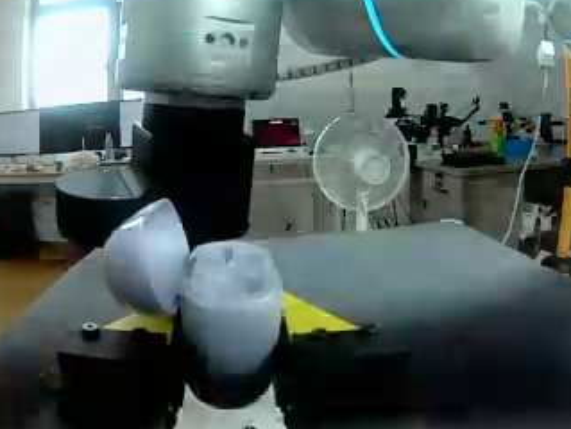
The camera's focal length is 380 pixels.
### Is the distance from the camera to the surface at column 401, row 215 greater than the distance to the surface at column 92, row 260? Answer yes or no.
yes

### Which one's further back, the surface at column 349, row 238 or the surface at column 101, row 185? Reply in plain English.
My answer is the surface at column 349, row 238.

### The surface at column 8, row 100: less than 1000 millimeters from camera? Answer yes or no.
no

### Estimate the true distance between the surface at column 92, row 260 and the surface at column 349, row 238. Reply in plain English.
Close to 437 millimeters.

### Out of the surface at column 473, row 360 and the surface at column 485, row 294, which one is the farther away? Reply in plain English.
The surface at column 485, row 294, it's more distant.

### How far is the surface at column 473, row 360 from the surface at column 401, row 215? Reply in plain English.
Best guess: 1817 millimeters.

